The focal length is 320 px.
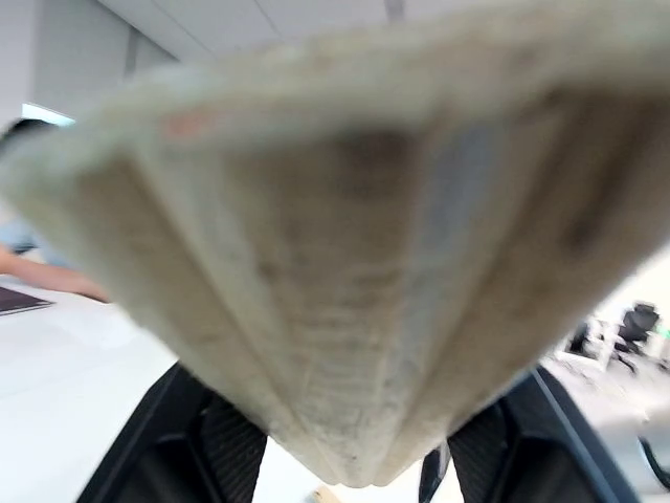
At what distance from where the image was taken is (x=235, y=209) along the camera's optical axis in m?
0.032

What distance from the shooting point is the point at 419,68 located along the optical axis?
0.103 feet

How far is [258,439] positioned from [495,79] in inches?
3.23

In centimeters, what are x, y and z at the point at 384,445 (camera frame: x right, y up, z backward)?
(0.8, -3.9, -7.1)

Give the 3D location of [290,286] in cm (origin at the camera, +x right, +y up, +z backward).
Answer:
(-0.6, -0.2, -3.6)

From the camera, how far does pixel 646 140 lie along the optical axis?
31 mm

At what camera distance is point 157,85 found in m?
0.033

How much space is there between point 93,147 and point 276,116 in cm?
1.8

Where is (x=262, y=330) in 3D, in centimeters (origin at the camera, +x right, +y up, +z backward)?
(-1.1, -0.8, -4.2)

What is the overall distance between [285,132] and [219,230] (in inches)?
0.47

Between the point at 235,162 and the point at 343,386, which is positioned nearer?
the point at 235,162

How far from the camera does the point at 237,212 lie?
0.105 ft

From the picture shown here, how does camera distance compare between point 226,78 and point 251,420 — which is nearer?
point 226,78

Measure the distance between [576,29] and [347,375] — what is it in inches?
1.92

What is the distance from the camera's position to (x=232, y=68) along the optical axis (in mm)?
34

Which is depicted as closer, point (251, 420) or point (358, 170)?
point (358, 170)

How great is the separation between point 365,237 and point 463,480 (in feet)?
0.218

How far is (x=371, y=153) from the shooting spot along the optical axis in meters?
0.030

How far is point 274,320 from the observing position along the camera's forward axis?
0.132 feet

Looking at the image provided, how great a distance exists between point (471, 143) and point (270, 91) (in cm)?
2.0

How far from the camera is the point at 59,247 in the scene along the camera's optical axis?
1.41 inches
